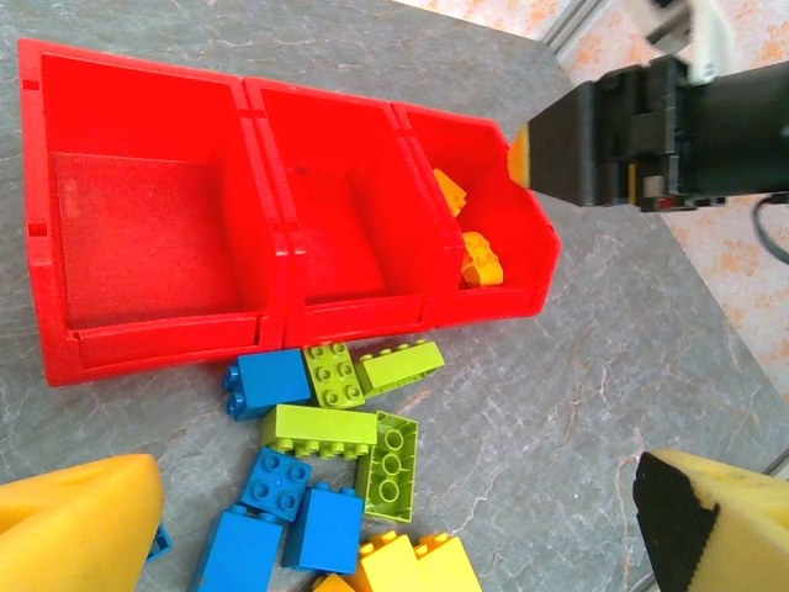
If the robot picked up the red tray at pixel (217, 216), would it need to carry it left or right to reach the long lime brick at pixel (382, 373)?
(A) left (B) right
B

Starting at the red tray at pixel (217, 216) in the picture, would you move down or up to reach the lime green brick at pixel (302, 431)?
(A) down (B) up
A

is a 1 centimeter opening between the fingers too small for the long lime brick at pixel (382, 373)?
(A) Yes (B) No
A

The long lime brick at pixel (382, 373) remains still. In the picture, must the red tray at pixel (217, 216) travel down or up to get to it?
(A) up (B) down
B

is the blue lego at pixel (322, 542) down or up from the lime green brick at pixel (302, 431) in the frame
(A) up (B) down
B

